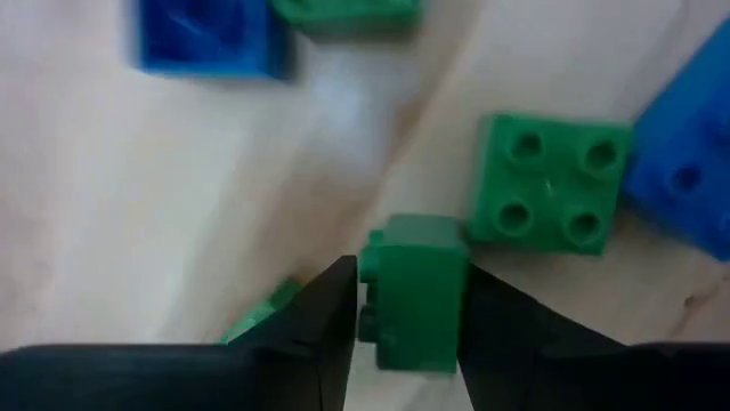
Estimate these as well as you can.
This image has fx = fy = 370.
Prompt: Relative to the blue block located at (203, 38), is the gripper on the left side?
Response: no

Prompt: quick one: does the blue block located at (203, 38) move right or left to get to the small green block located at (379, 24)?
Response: right

